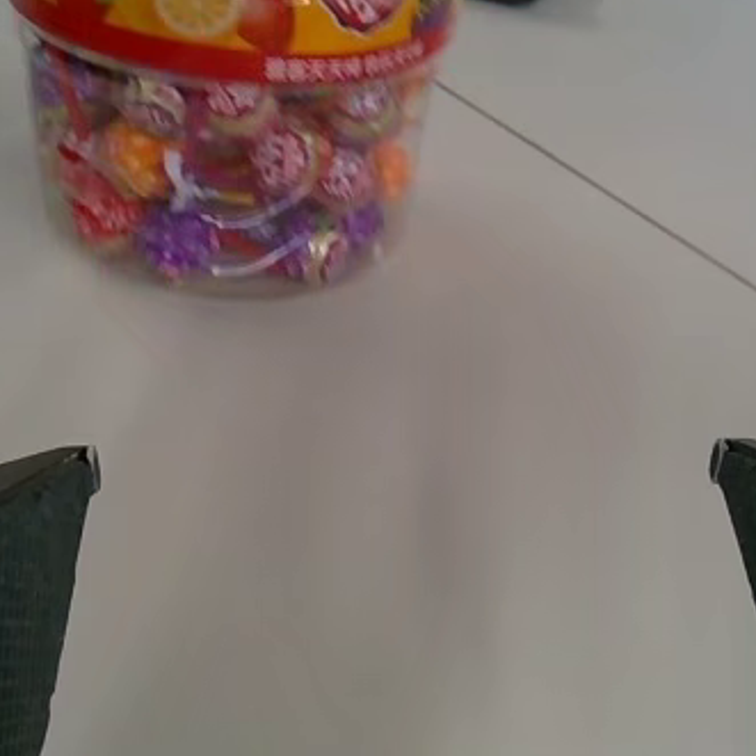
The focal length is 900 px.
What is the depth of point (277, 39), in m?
0.225
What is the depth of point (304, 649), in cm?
18.4
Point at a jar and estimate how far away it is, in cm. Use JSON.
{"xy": [234, 74], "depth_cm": 22.9}
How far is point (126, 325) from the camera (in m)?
0.256
